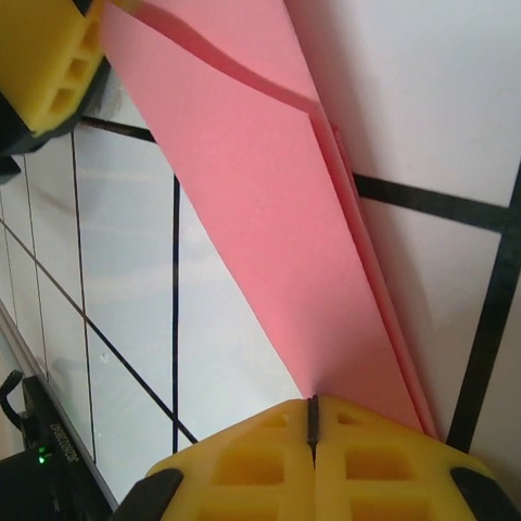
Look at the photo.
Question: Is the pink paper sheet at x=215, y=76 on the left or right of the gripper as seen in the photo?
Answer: Left

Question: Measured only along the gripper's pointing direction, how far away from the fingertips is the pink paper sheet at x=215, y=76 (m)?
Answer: 0.033 m

